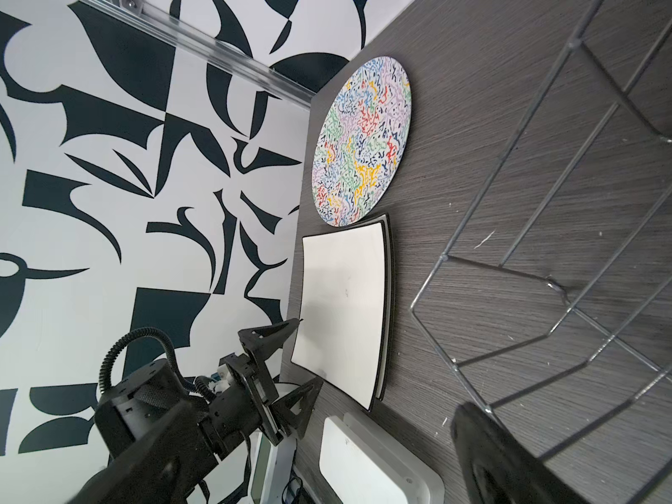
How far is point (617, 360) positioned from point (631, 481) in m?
0.07

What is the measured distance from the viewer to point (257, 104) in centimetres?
65.8

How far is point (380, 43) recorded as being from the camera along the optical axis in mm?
468

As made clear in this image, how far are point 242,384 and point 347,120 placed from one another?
42.8 cm

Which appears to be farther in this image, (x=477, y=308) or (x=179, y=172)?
(x=179, y=172)

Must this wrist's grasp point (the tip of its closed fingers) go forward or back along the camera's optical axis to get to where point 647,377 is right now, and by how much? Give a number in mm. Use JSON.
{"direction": "forward", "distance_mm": 90}

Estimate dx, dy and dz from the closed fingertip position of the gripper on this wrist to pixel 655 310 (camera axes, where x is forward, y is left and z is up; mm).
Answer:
(91, -205, 17)

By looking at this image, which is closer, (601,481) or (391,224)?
(601,481)

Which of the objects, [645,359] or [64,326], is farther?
[64,326]

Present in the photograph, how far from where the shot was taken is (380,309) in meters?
0.35

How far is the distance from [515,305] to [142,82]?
69.2 centimetres

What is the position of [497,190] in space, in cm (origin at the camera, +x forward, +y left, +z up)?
(27.7, -15.5, 5.5)

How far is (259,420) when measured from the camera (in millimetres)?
322

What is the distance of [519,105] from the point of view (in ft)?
0.89

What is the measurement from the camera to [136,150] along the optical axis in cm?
52.6

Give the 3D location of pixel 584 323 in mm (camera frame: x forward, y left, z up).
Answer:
(211, -180, -49)

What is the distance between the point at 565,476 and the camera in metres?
0.06

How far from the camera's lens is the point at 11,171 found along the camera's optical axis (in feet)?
1.41

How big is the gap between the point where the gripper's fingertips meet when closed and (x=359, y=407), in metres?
0.34

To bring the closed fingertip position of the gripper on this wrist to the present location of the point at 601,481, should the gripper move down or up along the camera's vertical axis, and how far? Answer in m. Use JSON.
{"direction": "down", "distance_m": 0.091}

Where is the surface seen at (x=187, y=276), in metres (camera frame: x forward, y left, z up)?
(0.576, 0.309, -0.049)

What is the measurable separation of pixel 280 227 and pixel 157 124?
314 millimetres

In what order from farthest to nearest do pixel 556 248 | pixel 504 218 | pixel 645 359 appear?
pixel 504 218, pixel 556 248, pixel 645 359

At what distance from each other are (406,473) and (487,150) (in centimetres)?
31.4

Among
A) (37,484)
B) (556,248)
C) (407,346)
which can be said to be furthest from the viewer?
(37,484)

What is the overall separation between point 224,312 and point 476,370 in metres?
0.52

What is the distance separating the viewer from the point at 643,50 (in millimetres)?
208
